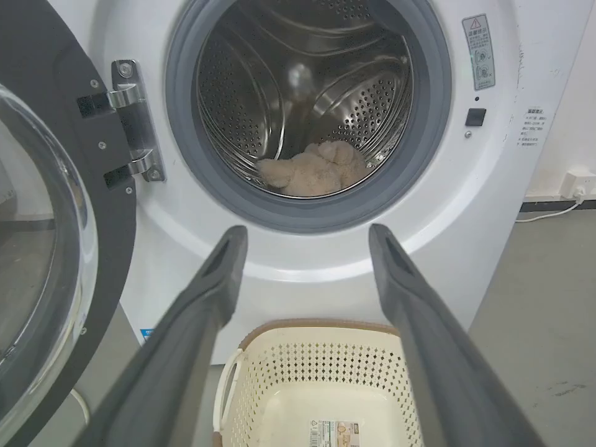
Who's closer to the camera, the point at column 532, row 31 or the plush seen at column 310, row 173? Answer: point at column 532, row 31
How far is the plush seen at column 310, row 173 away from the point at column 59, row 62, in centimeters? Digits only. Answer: 41.3
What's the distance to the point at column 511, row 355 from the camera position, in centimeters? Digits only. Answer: 60.1
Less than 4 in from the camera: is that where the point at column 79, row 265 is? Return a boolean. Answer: False
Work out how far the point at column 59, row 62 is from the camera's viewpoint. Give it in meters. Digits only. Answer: 0.254
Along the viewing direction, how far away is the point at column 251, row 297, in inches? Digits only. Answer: 19.3
